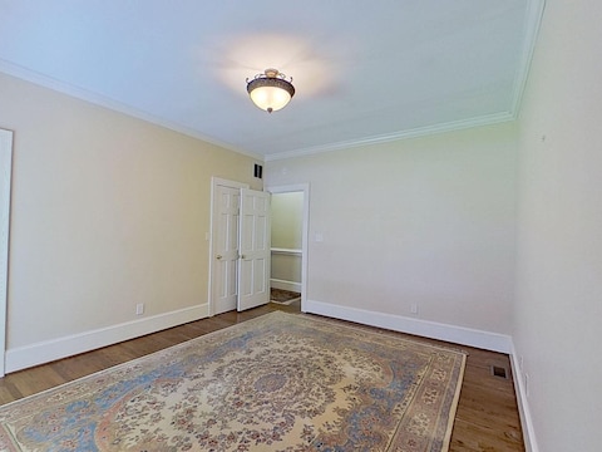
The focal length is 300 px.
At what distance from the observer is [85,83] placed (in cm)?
279

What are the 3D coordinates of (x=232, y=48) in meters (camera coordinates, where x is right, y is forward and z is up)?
(-0.54, 2.29, 1.36)

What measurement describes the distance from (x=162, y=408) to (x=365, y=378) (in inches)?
66.2

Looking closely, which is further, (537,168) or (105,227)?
(105,227)

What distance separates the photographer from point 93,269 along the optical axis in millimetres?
3098

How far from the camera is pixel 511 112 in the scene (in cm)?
355

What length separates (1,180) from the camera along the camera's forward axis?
243 centimetres

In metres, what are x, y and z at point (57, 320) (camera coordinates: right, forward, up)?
(-2.44, 2.80, -0.94)

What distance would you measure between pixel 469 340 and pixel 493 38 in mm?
3128

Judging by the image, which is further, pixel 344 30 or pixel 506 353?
pixel 506 353

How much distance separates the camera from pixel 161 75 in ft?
8.77

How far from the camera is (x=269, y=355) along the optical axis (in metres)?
3.08

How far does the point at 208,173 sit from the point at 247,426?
3.39 m

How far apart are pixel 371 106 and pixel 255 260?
3069 mm

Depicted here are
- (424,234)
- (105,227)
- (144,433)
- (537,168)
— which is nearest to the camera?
(144,433)

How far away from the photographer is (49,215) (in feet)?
9.00

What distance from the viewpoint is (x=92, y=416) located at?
197cm

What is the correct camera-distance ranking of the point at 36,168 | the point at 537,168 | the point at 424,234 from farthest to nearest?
1. the point at 424,234
2. the point at 36,168
3. the point at 537,168

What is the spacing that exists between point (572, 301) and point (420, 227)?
2911 millimetres

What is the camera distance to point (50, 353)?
2734 millimetres

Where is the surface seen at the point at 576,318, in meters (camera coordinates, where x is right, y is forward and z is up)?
(0.99, 1.21, -0.34)

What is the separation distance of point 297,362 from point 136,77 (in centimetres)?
311
